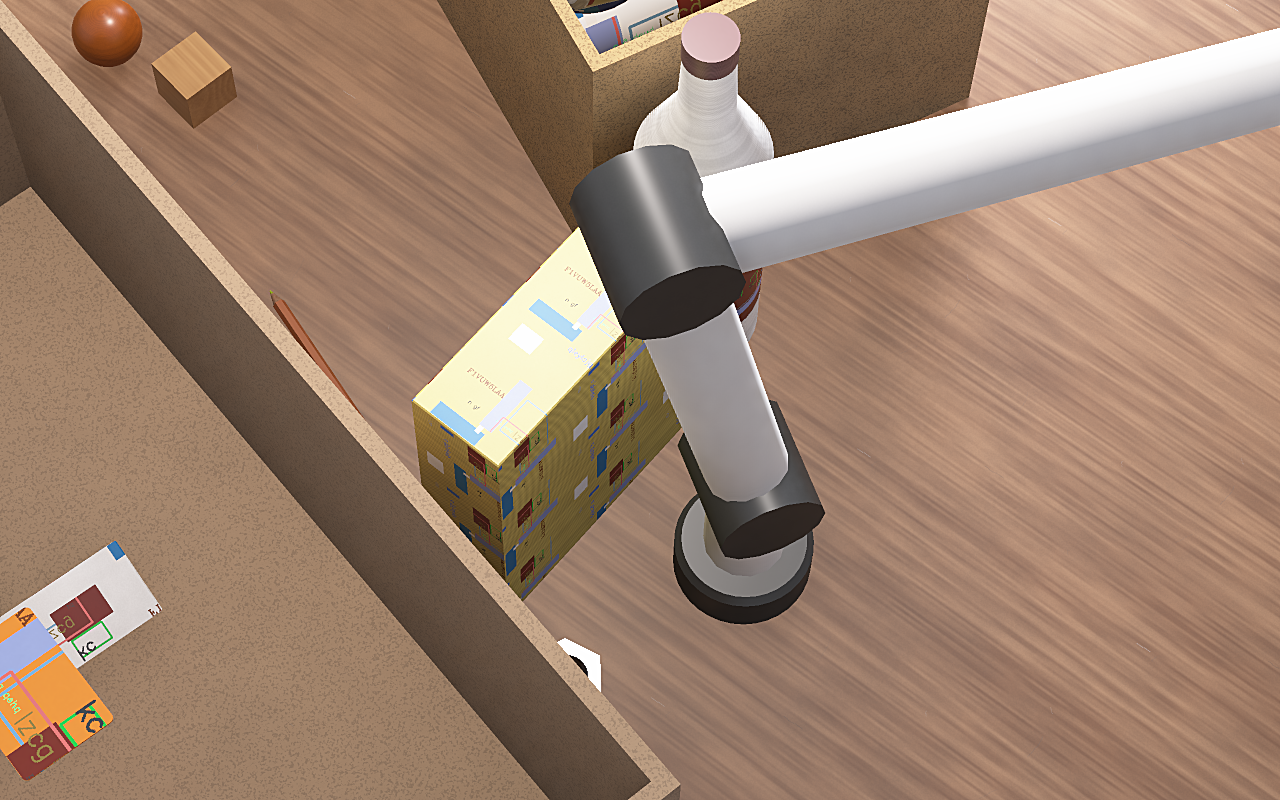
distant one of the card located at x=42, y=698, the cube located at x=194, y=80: cube
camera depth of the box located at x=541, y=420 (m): 1.58
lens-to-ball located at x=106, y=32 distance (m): 1.87
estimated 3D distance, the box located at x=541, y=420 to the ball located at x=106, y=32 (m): 0.46
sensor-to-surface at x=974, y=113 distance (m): 1.44
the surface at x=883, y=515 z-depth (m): 1.78
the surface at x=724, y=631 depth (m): 1.75
